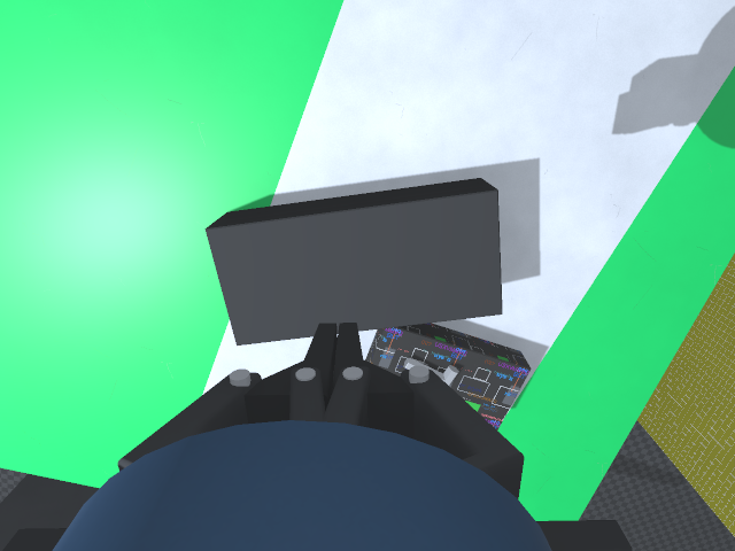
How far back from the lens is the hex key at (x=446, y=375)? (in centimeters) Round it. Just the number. 34
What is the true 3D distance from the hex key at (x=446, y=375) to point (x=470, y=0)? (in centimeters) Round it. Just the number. 25
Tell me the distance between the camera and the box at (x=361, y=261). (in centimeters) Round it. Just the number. 29
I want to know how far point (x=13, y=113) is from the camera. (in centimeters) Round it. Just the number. 31
